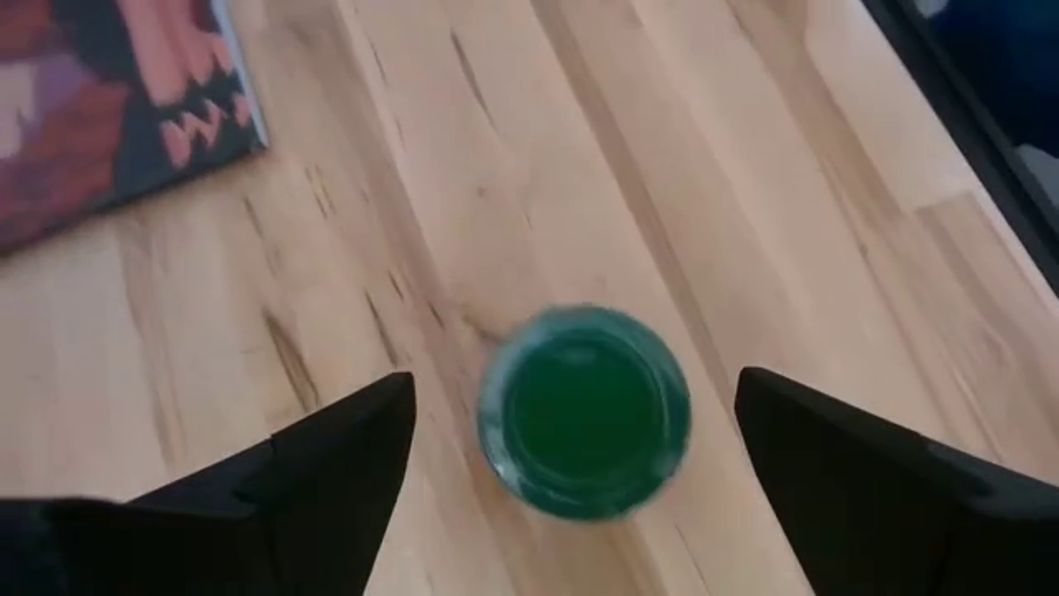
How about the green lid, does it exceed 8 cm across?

Nope

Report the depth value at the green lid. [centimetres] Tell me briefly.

Estimated at 11.1 cm.

